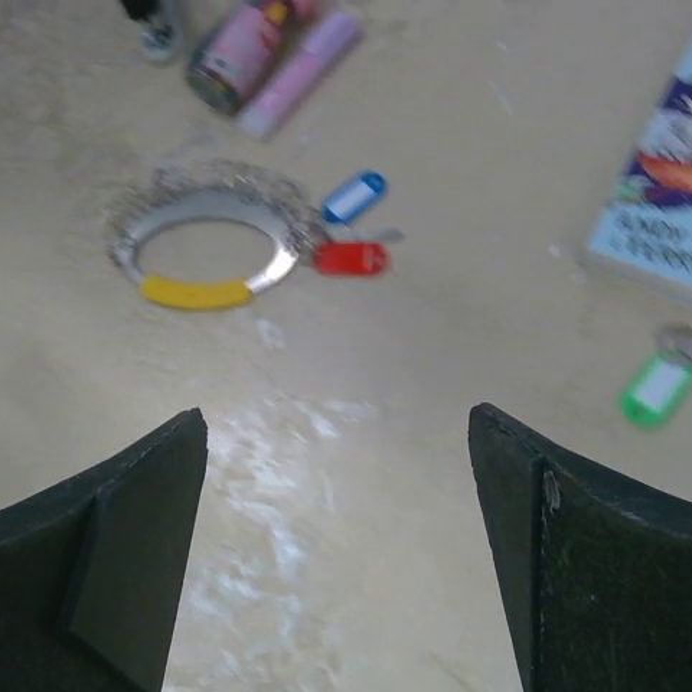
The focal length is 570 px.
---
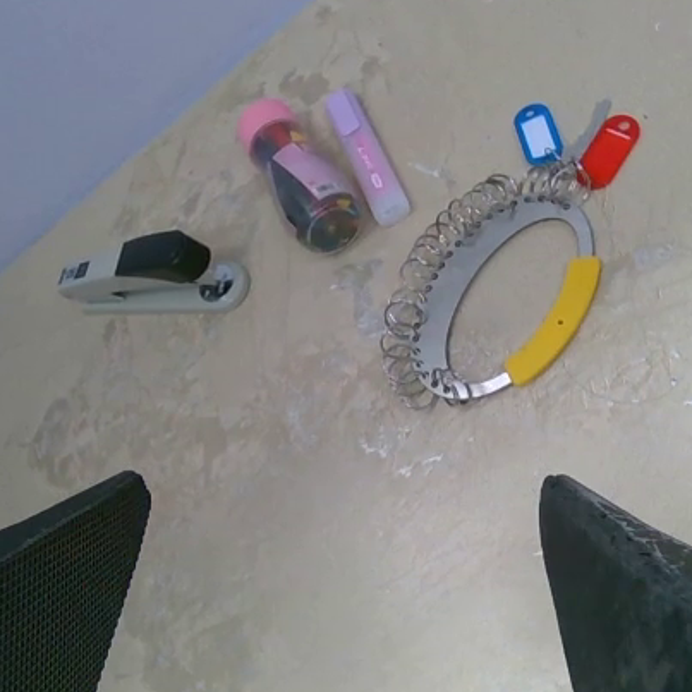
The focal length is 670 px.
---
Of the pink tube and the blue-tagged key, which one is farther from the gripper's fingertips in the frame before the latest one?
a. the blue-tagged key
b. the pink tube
b
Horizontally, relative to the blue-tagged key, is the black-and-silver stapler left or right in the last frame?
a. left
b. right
a
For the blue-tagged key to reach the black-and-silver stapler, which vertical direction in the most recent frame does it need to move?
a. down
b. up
a
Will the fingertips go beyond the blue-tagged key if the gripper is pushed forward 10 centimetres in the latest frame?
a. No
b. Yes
a
